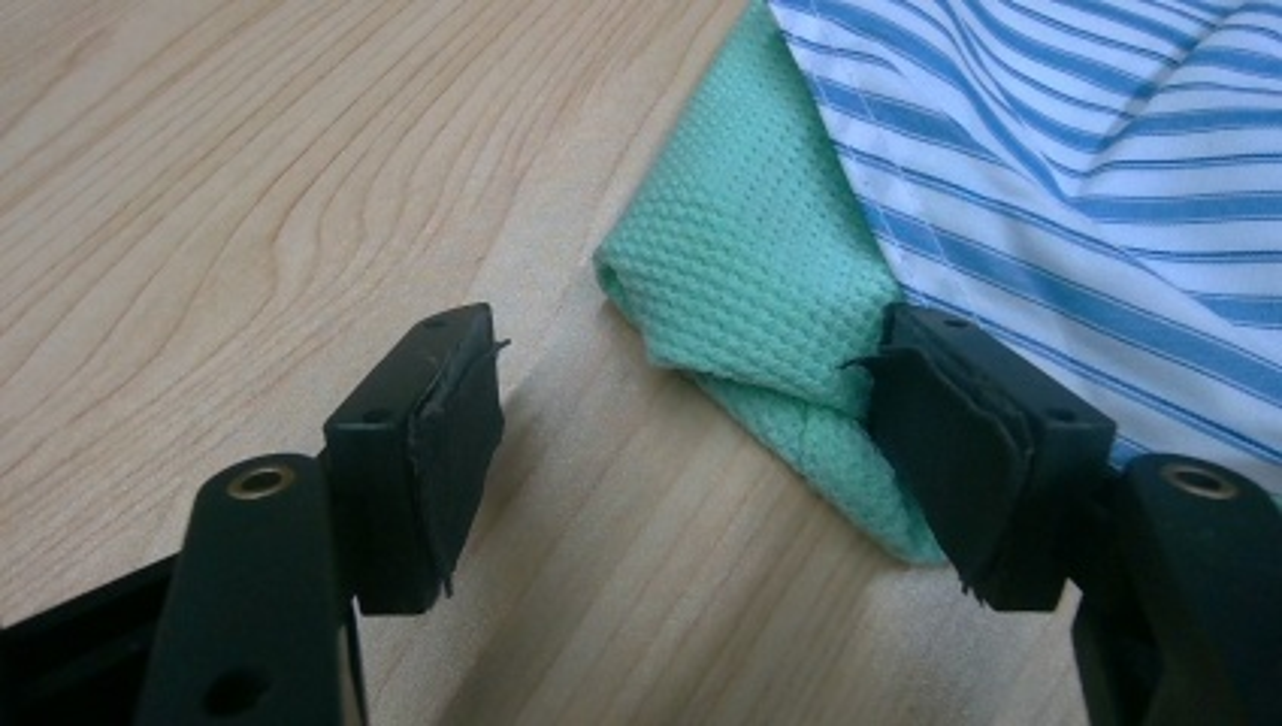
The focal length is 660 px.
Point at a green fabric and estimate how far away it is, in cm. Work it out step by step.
Position in the image: (742, 267)
Endpoints: (664, 365), (884, 264)
Span in pixels = √((884 − 664)² + (365 − 264)²) = 242 px
Real span ≈ 3.3 cm
Depth = focal length × real span ÷ span in pixels = 660 × 3.3 ÷ 242 = 9.0 cm
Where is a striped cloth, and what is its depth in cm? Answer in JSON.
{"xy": [1053, 128], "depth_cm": 10.9}
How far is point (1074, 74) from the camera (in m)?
0.12
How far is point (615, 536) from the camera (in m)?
0.10
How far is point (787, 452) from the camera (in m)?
0.10
